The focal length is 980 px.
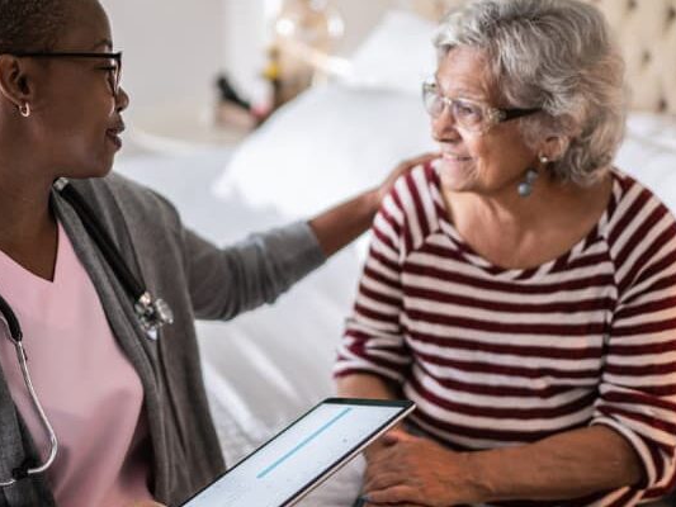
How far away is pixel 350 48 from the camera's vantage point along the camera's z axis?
3246 mm

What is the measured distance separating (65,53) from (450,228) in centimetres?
61

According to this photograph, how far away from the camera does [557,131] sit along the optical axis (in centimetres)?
134

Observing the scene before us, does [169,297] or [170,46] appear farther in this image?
[170,46]

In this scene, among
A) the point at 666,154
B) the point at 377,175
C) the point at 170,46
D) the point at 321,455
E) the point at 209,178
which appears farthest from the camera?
the point at 170,46

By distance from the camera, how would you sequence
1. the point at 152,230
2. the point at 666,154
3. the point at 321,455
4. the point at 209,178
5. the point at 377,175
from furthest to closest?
1. the point at 209,178
2. the point at 377,175
3. the point at 666,154
4. the point at 152,230
5. the point at 321,455

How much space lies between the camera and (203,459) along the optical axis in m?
1.38

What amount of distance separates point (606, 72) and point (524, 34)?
132mm

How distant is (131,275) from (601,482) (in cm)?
68

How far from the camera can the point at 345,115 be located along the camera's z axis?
2.28 metres

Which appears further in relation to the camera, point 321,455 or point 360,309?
point 360,309

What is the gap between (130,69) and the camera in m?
3.61

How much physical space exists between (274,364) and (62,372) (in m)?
0.67

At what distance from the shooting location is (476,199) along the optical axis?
1.42 metres

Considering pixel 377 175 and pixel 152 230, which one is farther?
pixel 377 175

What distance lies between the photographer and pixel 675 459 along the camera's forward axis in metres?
1.36

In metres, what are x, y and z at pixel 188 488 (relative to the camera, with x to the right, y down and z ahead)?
(-0.21, 0.32, 1.33)

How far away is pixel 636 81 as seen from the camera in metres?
2.09

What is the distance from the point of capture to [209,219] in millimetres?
2281

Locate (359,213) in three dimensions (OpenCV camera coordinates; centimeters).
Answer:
(3, -6, 159)

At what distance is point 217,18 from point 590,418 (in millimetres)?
2860

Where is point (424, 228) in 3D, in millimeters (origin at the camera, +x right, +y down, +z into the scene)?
(125, -36, 1424)

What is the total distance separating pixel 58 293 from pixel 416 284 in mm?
515
